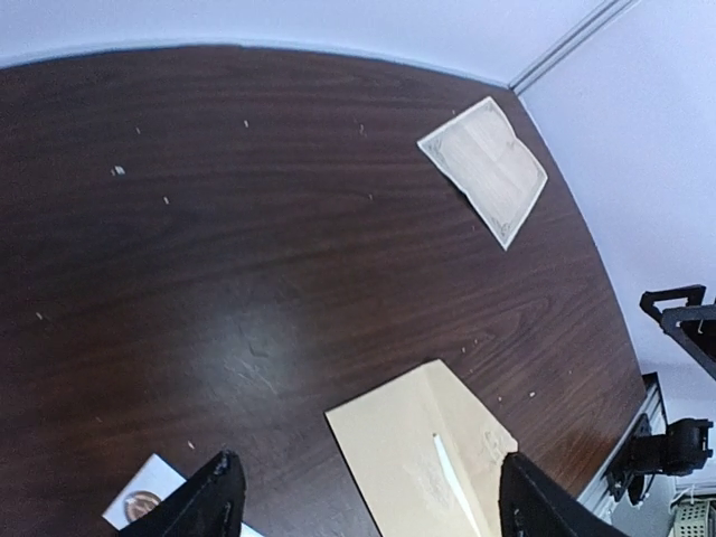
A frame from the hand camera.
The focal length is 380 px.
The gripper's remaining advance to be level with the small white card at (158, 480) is 7.2cm.
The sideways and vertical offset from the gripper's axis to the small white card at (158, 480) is 15.2cm to the left and 13.3cm down.
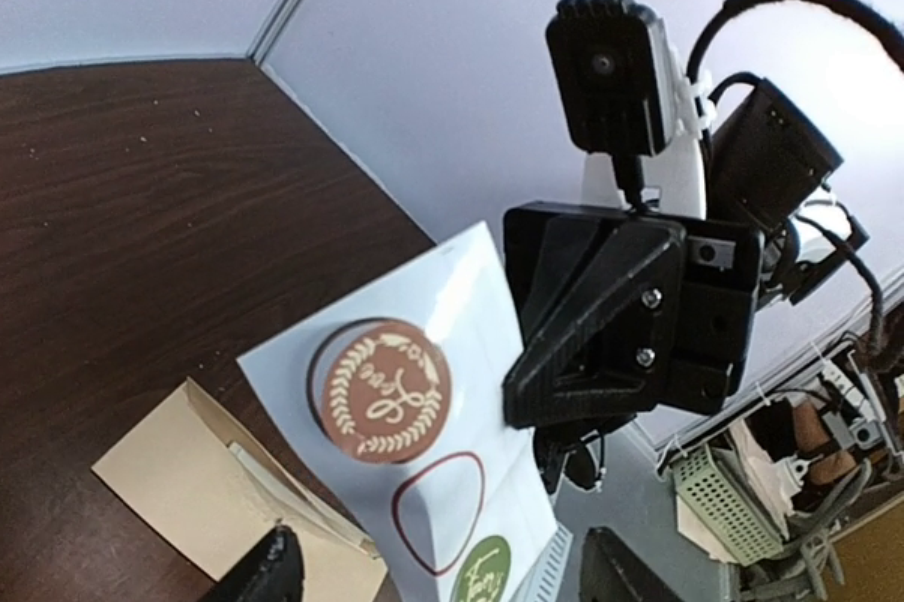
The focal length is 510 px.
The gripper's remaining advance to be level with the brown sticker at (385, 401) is 1.7cm.
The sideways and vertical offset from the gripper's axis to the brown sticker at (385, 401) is 1.1cm to the left and 2.7cm up.
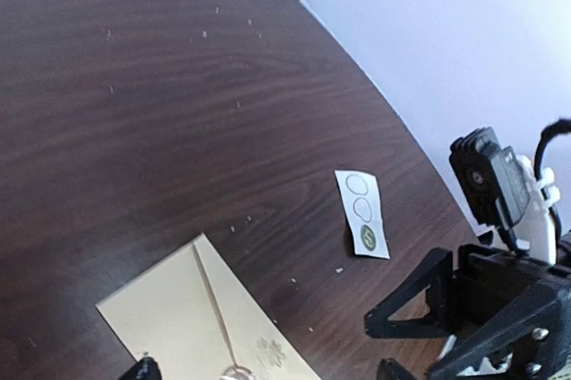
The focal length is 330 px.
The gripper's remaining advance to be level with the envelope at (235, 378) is 9.7cm.
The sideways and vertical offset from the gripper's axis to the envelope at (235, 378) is 2.6cm to the left and 13.4cm down.
